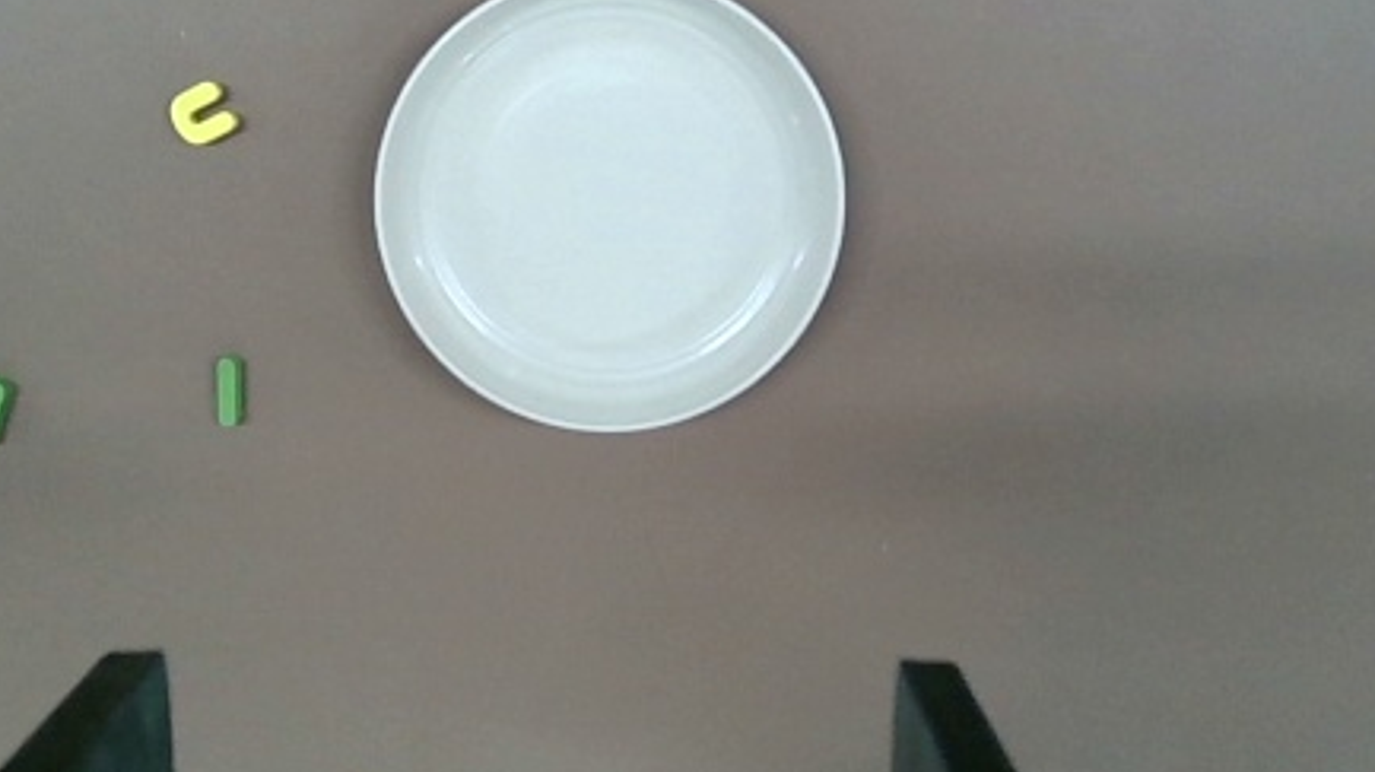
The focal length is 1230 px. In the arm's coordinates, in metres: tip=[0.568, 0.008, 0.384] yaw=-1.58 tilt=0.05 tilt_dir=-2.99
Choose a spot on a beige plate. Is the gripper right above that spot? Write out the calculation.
Beige plate: at (611, 198)
Going straight down, the gripper lands at: (584, 234)
Gap right in the image ≈ 0.012 m
Gap up in the image ≈ 0.016 m
Image right, in the arm's axes = (cos(yaw), sin(yaw)) = (cos(-1.58), sin(-1.58)) = (-0.009, -1.000)
Image up, in the arm's axes = (-sin(yaw), cos(yaw)) = (1.000, -0.009)
Move = gap right × image right + gap up × image up = 0.012 × (-0.009, -1.000) + 0.016 × (1.000, -0.009) = (0.016, -0.012) m
New position = tip + move = (0.568, 0.008) + (0.016, -0.012) = (0.584, -0.004) m
Distance to move = √(0.016² + (-0.012)²) = 0.02000 m
Lined up (within 0.02 m)? 0.02000 ≥ 0.02, so no
